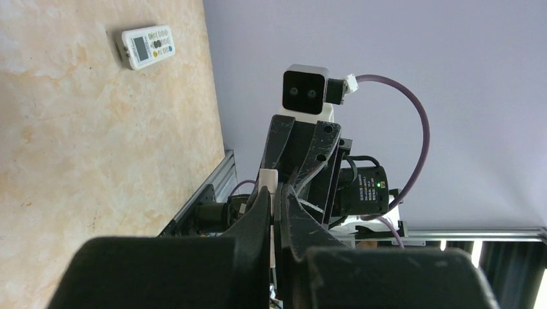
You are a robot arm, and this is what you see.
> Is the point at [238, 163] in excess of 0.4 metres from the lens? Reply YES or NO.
YES.
